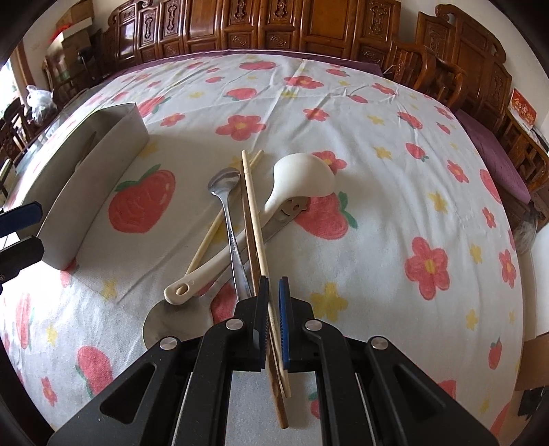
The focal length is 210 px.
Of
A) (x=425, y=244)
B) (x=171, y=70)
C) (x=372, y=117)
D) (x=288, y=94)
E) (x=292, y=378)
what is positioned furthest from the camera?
(x=171, y=70)

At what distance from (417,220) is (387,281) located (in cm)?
7.2

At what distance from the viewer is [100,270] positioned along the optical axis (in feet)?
0.447

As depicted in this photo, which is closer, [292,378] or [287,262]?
[292,378]

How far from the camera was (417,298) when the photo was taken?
0.129 meters

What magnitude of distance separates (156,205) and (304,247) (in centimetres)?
13.3

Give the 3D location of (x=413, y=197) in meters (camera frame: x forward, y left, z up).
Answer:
(0.176, -0.140, 0.034)

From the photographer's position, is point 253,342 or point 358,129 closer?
point 253,342

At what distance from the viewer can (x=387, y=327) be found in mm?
121

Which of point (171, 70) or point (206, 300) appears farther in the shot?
point (171, 70)

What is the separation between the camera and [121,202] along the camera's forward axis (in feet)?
0.560

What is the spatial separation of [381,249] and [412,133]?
0.216m

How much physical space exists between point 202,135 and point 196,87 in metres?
0.170

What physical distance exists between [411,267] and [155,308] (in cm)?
19.0

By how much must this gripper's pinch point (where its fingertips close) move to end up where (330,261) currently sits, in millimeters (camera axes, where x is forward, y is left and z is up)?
(16, -40, 15)

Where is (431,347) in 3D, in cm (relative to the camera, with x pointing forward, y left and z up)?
(10.9, -12.1, -8.9)

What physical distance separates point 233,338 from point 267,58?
53.9cm

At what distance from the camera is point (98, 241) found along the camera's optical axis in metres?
0.149

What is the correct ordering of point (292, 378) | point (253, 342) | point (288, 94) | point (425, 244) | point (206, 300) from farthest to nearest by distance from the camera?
point (288, 94) > point (425, 244) > point (206, 300) > point (292, 378) > point (253, 342)

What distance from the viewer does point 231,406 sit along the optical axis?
0.097 metres

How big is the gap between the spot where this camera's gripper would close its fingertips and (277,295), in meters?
0.007

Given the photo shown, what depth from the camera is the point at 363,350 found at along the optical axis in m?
0.068

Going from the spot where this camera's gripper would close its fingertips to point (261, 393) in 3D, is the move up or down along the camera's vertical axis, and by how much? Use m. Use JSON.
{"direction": "down", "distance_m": 0.063}

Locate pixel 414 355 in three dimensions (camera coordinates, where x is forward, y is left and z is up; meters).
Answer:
(0.108, -0.103, -0.090)

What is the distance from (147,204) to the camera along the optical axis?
0.168 metres

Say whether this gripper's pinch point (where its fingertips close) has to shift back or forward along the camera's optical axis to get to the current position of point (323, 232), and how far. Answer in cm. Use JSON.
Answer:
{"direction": "forward", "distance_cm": 2.7}

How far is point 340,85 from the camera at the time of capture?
299mm
